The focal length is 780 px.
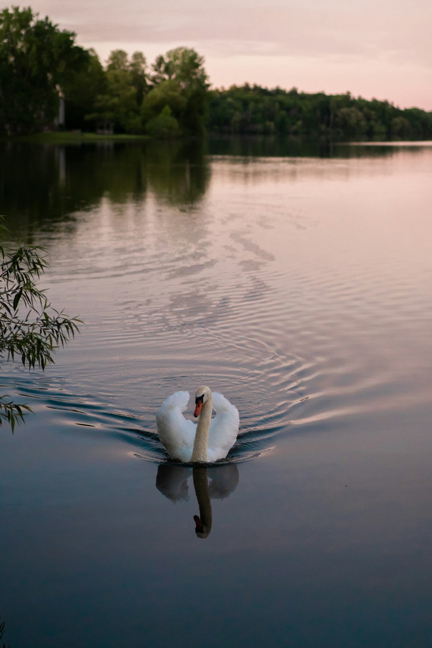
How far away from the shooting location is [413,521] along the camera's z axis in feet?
28.5

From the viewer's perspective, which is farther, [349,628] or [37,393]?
[37,393]

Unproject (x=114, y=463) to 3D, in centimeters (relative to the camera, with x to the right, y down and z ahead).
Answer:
(-130, 179, 1000)

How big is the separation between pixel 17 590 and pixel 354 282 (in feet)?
49.8

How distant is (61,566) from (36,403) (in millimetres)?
4380

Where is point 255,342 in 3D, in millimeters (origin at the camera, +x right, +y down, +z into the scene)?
(752, 359, 15031)

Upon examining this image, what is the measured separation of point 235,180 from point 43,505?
145 feet

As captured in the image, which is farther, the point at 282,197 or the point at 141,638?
the point at 282,197

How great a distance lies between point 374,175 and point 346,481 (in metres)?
51.7

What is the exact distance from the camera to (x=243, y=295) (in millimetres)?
18969

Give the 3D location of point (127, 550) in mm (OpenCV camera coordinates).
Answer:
(-911, 2329, 8008)

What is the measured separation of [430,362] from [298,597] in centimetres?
783

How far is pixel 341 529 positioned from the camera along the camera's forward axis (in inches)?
335

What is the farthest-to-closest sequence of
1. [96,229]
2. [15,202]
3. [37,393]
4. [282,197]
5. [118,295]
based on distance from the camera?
[282,197]
[15,202]
[96,229]
[118,295]
[37,393]

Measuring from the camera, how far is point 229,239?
27656mm

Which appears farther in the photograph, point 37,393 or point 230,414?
point 37,393

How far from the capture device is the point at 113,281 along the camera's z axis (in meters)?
20.3

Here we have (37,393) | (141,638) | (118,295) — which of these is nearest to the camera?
(141,638)

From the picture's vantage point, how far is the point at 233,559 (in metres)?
7.93

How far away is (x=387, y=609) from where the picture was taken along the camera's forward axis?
7164 millimetres

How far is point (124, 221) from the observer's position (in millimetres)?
31375

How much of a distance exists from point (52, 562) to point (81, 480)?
72.4 inches

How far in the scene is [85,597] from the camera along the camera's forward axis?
723 cm
